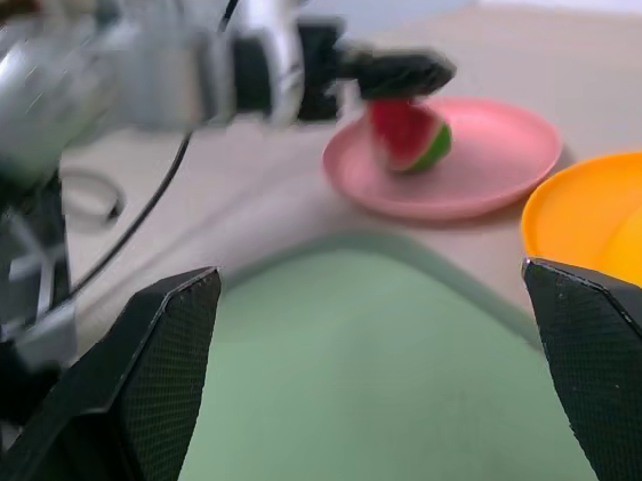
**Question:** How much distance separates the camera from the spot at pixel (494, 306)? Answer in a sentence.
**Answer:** It's about 10.1 inches away.

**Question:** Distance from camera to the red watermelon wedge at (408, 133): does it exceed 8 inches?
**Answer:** yes

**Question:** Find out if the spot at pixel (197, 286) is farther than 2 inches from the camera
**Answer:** yes

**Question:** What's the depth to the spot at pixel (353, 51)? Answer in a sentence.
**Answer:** I'd estimate 11.4 inches.

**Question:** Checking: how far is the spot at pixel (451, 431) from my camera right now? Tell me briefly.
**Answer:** Maybe 8.0 inches.

